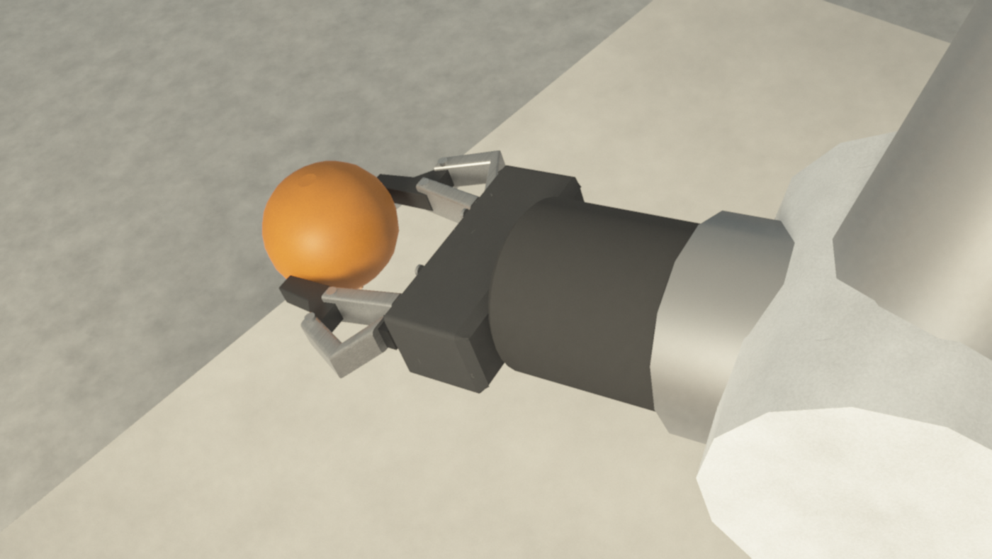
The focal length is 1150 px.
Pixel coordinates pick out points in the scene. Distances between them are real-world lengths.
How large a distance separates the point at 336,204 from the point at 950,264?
0.841 feet

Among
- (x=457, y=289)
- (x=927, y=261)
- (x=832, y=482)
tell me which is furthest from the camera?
(x=457, y=289)

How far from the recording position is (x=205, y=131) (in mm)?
2526

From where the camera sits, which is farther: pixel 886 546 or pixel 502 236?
pixel 502 236

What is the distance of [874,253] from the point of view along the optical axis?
326mm

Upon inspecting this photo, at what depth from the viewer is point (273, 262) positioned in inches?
19.53

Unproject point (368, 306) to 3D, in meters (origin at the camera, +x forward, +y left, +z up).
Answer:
(0.460, 0.051, -0.011)

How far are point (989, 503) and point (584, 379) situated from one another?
0.477ft

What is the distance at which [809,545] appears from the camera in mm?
359

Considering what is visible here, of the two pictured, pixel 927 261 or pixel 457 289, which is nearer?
pixel 927 261

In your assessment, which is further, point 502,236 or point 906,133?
point 502,236

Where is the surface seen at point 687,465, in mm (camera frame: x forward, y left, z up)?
(734, -123, -119)

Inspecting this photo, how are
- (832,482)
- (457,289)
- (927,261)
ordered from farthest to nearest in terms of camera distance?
(457,289) → (832,482) → (927,261)

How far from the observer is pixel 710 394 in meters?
0.37

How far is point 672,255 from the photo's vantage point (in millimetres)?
389

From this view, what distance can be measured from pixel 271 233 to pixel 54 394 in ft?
5.70

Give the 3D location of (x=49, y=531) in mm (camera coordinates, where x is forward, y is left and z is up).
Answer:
(765, 297, -168)

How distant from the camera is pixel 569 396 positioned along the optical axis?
0.78 metres

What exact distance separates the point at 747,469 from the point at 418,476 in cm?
44.0

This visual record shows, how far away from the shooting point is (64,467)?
1944mm

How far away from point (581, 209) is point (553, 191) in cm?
4.0

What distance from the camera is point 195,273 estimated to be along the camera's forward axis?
7.294 feet

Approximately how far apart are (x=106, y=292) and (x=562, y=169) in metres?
1.52
